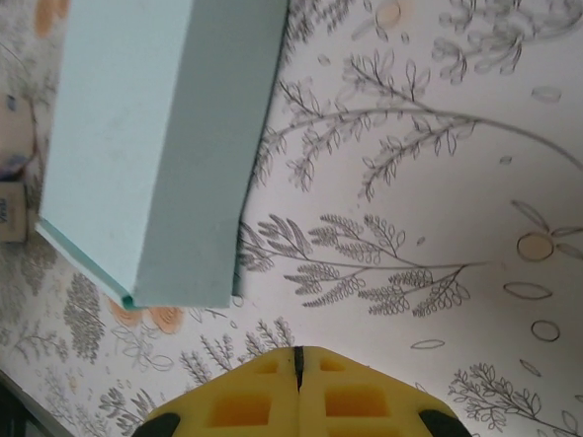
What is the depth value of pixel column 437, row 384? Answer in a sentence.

Pixel column 437, row 384 sits 4.7 inches from the camera.

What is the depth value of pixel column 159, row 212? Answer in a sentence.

Pixel column 159, row 212 sits 5.8 inches from the camera.

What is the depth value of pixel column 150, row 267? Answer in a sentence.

Pixel column 150, row 267 sits 5.9 inches from the camera.

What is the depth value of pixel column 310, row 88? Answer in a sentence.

Pixel column 310, row 88 sits 6.0 inches from the camera.

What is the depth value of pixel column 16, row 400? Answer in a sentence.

Pixel column 16, row 400 sits 13.3 inches from the camera.

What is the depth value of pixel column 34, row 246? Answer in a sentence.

Pixel column 34, row 246 sits 12.7 inches from the camera.

